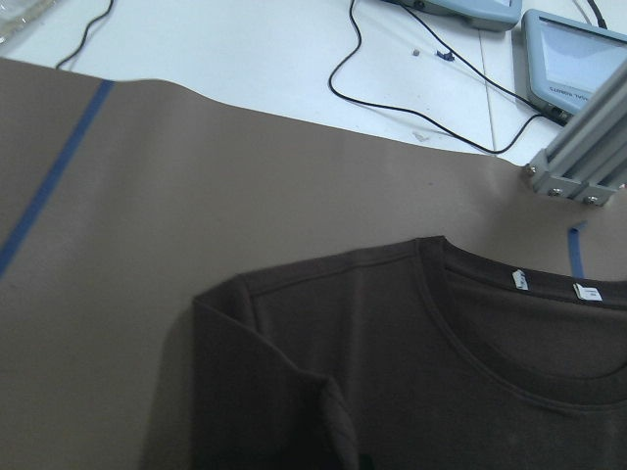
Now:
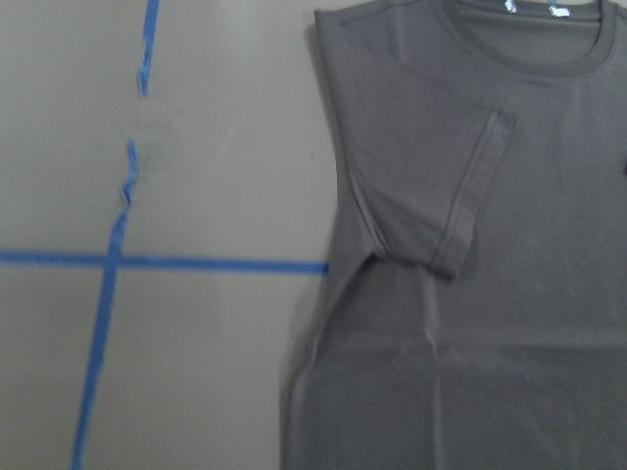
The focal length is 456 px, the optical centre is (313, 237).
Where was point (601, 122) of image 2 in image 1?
out of view
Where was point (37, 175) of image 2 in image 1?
out of view
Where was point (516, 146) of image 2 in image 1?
out of view
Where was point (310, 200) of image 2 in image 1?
out of view
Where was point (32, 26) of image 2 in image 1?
out of view
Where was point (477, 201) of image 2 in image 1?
out of view
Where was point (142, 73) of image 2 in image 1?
out of view
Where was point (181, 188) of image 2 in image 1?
out of view
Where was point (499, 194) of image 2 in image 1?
out of view
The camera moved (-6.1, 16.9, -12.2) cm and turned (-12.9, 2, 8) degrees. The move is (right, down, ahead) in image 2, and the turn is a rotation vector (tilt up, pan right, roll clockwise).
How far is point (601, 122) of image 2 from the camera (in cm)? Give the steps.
Same point in image 1: out of view, so can't triangulate
Depth ≈ 42.7 cm
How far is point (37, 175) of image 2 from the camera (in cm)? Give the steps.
Same point in image 1: out of view, so can't triangulate
Depth ≈ 34.0 cm
